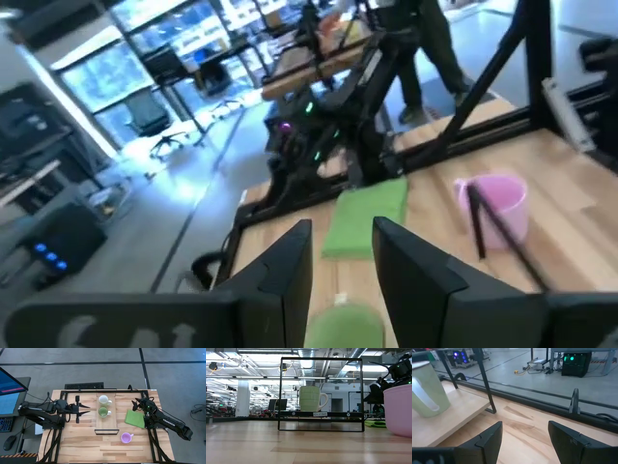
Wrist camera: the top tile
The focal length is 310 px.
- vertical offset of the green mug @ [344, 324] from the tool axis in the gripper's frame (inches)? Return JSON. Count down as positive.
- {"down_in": 8.2}
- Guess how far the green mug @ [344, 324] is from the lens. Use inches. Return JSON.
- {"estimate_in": 13.3}
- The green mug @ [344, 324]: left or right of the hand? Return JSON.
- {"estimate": "right"}
